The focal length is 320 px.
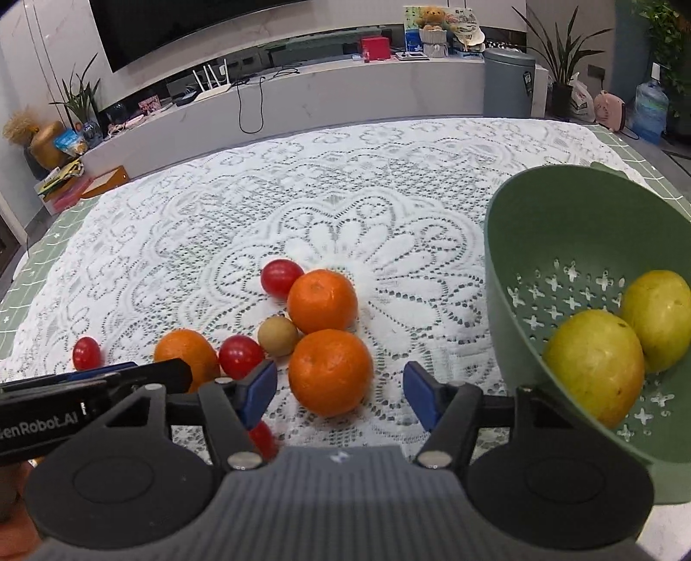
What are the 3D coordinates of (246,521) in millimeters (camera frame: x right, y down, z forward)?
(-13, 33, 36)

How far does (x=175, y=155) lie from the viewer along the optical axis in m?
1.562

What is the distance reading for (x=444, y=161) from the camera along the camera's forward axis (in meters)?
0.344

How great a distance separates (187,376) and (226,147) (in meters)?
1.718

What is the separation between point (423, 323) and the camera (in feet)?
0.679

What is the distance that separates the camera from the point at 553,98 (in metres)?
1.312

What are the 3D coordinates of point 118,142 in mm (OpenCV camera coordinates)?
(-1311, -880, 1439)

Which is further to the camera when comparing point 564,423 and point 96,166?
point 96,166

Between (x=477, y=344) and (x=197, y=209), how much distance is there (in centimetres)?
33.6

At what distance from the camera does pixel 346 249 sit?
26.6cm

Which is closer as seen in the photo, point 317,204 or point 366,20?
point 317,204

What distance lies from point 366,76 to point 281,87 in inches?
16.36

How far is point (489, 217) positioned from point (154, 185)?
0.500 metres

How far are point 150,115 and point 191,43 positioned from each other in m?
0.490

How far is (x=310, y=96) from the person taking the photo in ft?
4.532

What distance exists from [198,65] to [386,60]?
41.08 inches

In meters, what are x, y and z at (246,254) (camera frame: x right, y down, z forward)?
(-0.085, -0.033, 0.284)

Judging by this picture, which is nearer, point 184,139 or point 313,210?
point 313,210

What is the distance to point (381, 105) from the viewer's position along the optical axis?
4.677 feet

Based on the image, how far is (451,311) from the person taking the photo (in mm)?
208

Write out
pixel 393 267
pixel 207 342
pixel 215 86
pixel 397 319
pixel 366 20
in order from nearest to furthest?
pixel 207 342
pixel 397 319
pixel 393 267
pixel 366 20
pixel 215 86

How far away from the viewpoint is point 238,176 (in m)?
0.394

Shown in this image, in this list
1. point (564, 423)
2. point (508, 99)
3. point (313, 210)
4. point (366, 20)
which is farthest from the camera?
point (366, 20)
